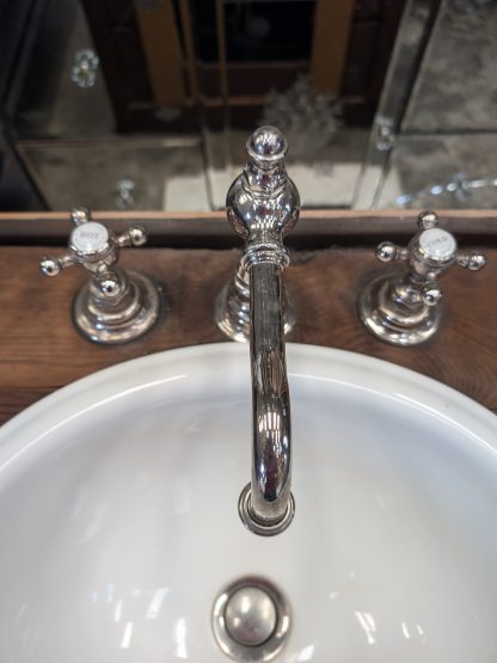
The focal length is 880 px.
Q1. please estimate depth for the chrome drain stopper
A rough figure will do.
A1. 0.61 m

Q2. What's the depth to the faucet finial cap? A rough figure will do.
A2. 0.49 m

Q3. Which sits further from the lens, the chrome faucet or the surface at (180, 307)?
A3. the surface at (180, 307)

